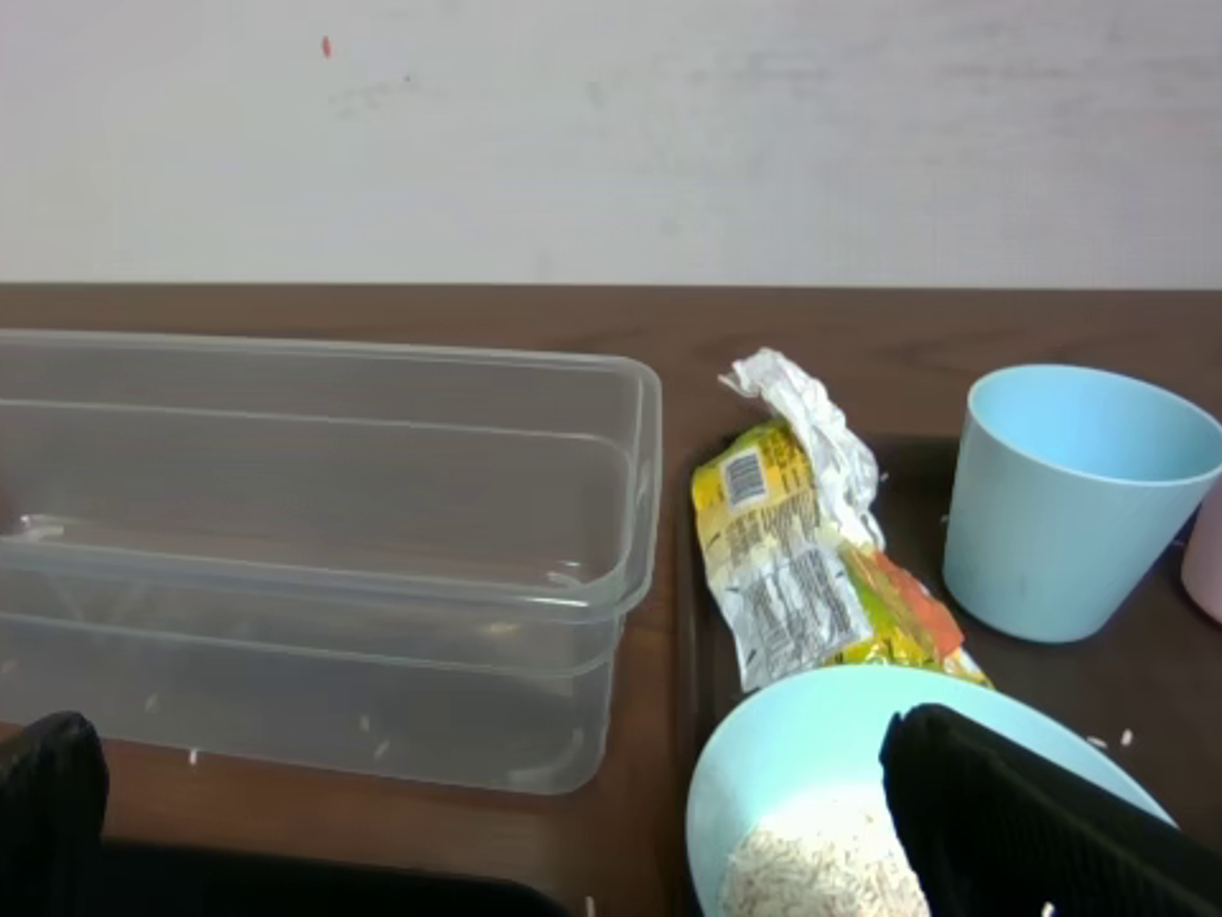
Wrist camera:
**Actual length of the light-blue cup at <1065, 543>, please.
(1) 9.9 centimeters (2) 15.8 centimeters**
1

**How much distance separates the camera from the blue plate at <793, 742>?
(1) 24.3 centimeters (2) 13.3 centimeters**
1

